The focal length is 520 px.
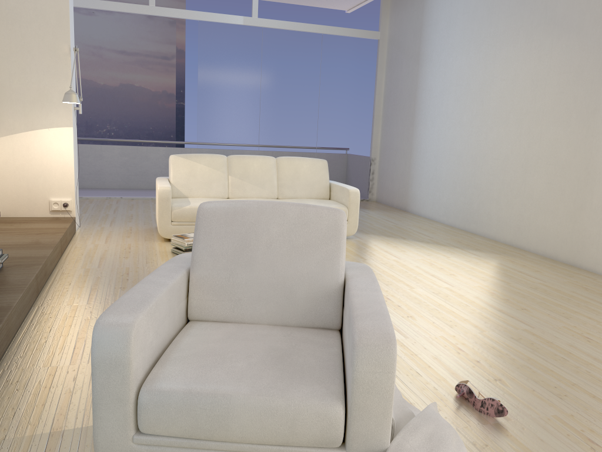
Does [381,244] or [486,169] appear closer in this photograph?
[381,244]

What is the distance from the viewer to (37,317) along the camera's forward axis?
3.08 metres

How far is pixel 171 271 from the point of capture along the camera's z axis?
2.08 meters

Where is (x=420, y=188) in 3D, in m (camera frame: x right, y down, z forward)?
(1.78, -0.57, 7.78)

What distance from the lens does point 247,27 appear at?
8128 millimetres

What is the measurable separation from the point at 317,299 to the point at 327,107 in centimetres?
706

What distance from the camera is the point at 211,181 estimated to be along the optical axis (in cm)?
581

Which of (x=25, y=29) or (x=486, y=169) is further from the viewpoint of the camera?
(x=486, y=169)

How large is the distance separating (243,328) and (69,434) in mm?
752

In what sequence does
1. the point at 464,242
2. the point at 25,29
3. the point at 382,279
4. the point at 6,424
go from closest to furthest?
the point at 6,424 < the point at 382,279 < the point at 25,29 < the point at 464,242

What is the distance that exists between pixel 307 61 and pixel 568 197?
486cm

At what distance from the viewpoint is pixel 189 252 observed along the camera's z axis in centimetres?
468

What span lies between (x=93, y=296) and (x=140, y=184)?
19.5ft

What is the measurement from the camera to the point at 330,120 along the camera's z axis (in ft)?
28.9

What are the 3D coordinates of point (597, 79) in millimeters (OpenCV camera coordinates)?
(2709, -1337, 4772)

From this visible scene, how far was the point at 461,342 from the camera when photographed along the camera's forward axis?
3007 mm

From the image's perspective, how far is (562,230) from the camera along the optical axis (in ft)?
17.0

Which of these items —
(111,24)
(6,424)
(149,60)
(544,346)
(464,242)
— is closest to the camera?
(6,424)

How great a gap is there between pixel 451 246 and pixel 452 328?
2.58 meters

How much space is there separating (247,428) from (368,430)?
0.36 meters

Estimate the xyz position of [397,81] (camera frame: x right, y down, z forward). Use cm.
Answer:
(157, -234, 844)

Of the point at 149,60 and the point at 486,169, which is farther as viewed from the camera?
the point at 149,60

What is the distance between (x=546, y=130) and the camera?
5.37 meters
